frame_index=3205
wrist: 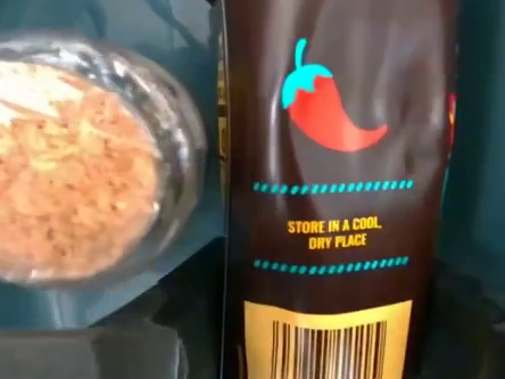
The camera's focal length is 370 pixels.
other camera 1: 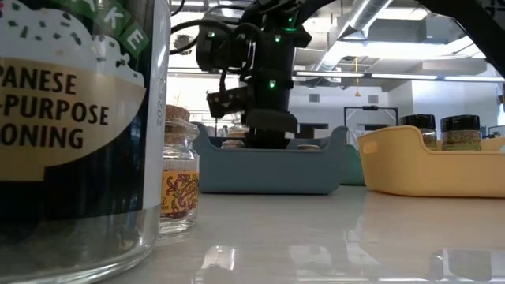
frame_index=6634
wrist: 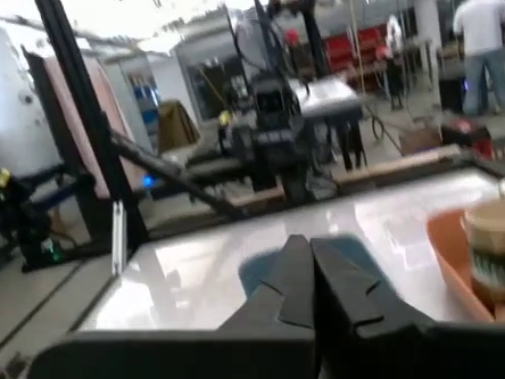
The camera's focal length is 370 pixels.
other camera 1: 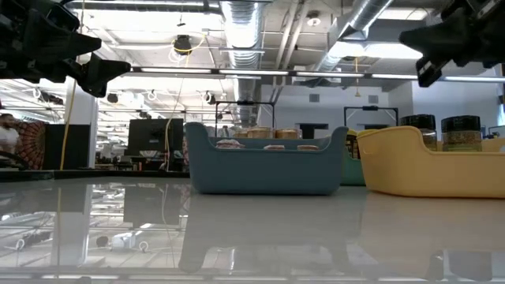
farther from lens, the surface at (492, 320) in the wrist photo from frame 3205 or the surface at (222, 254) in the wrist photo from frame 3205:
The surface at (222, 254) in the wrist photo from frame 3205.
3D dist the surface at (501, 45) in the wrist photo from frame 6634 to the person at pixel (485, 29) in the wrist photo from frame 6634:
22.4cm.
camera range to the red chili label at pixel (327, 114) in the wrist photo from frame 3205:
6.3cm.
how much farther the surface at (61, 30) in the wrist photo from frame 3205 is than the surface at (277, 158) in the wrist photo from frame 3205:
3.1cm.
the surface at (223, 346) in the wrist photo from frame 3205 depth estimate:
8.0cm.
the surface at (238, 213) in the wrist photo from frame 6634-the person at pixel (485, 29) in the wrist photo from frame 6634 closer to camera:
The surface at (238, 213) in the wrist photo from frame 6634.
